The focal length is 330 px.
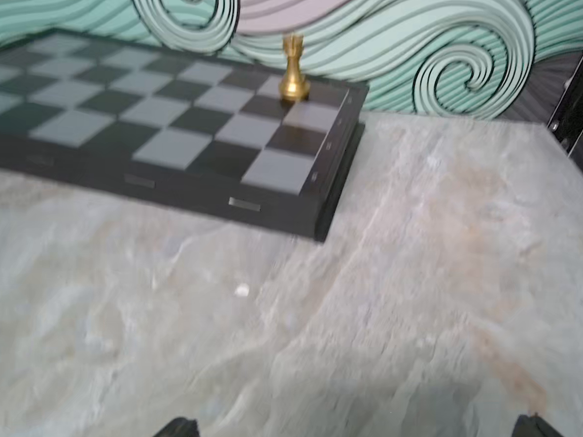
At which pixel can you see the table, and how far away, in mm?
[329, 311], 194 mm

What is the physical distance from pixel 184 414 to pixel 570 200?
1.088 ft

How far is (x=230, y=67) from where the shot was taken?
0.397m

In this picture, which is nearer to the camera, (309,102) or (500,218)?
(500,218)

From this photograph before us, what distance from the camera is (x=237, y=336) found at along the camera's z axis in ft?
0.614

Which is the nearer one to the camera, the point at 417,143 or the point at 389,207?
the point at 389,207

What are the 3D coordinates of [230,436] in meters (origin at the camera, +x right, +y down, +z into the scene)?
(-0.027, 0.094, 0.154)

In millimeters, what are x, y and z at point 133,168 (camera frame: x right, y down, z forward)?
(-108, -32, 263)

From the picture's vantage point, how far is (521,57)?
371mm

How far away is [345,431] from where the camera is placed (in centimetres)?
15.0

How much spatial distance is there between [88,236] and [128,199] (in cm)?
3.5

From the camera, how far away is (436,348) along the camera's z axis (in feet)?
0.570

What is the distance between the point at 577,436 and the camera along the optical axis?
137 millimetres

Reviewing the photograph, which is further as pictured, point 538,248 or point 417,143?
point 417,143

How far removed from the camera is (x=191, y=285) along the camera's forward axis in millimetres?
212

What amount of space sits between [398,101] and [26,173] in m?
0.375

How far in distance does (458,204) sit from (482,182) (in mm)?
45

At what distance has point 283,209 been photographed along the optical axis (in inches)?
9.49
